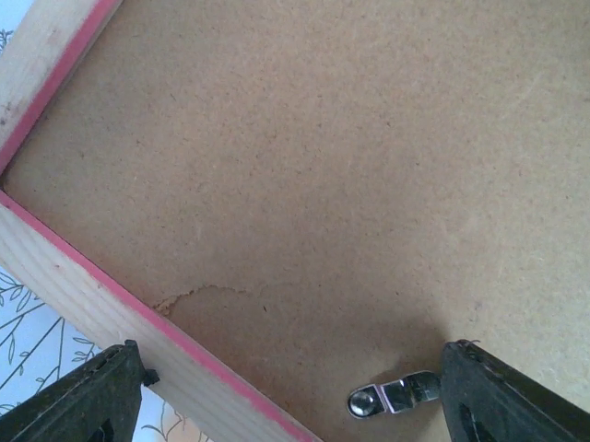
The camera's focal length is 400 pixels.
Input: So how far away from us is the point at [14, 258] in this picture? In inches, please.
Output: 4.0 inches.
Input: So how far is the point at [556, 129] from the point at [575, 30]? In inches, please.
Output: 0.9 inches.
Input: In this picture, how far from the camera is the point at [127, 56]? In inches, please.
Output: 4.0 inches.
